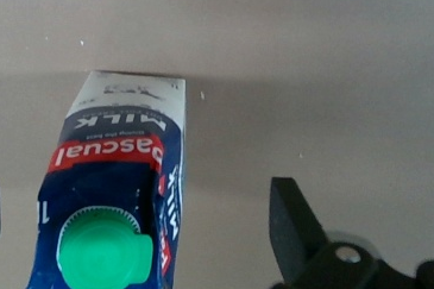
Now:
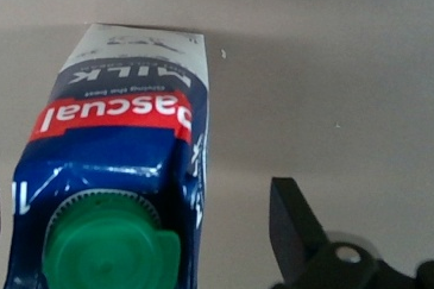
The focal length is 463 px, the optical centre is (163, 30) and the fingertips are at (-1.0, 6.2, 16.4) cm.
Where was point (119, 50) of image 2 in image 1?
[112, 99]
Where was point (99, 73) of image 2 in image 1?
[97, 119]
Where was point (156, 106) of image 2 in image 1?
[137, 146]
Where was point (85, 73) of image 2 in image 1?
[86, 119]
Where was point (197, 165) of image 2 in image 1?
[174, 189]
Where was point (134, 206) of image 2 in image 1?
[121, 218]
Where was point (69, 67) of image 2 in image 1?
[74, 113]
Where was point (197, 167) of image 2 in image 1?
[174, 190]
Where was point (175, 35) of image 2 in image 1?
[160, 81]
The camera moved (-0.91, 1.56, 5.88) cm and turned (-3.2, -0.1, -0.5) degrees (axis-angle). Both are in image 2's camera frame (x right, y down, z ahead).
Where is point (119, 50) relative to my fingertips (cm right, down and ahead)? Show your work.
In image 1: (112, 99)
Lens distortion: small
Without the rotation = (112, 99) rotated by (3.2, 0.1, 0.5) degrees = (113, 72)
Disparity in y = 72 − 50 = 22 px
Pixels from centre = 72 − 30 = 42 px
Depth = (focal length × move down − pixels from centre × move ahead) ÷ disparity = (463 × 1.56 − 42 × 5.88) ÷ 22 = (722.28 − 246.96) ÷ 22 = 475.32 ÷ 22 = 21.6 cm
Right of the camera = (x − centre x) × depth ÷ focal length = (119 − 163) × 21.6 ÷ 463 = -2.1 cm
Down from the camera = (y − centre y) × depth ÷ focal length = (50 − 30) × 21.6 ÷ 463 = 0.9 cm
From the fingertips = (right, down, depth) − fingertips = (-2.1, 0.9, 21.6) − (-1.0, 6.2, 16.4) = (-1.1, -5.3, 5.2) cm
If I closed now, would that point be between the fingertips? no
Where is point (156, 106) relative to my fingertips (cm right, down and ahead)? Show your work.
In image 1: (137, 146)
Lens distortion: small
Without the rotation = (137, 146) rotated by (3.2, 0.1, 0.5) degrees = (137, 119)
Disparity in x = 137 − 156 = -19 px
Pixels from centre = 137 − 163 = -26 px
Depth = (focal length × move right − pixels from centre × move ahead) ÷ disparity = (463 × (-0.91) − (-26) × 5.88) ÷ (-19) = (-421.33 − (-152.88)) ÷ (-19) = -268.45 ÷ (-19) = 14.1 cm
Right of the camera = (x − centre x) × depth ÷ focal length = (156 − 163) × 14.1 ÷ 463 = -0.2 cm
Down from the camera = (y − centre y) × depth ÷ focal length = (106 − 30) × 14.1 ÷ 463 = 2.3 cm
From the fingertips = (right, down, depth) − fingertips = (-0.2, 2.3, 14.1) − (-1.0, 6.2, 16.4) = (0.8, -3.9, -2.3) cm
If I closed now, would that point be between the fingertips? no
